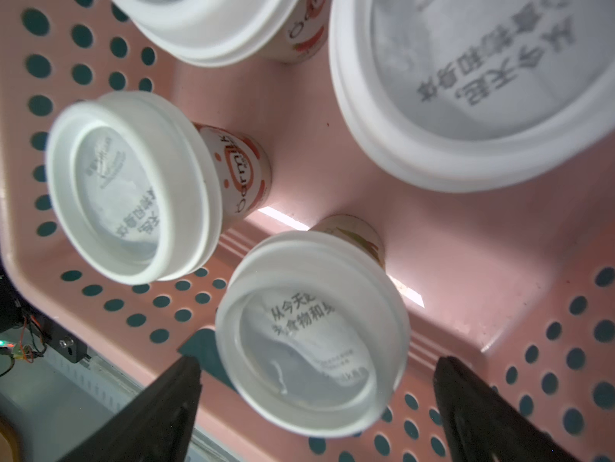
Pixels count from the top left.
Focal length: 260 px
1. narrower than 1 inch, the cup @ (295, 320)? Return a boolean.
False
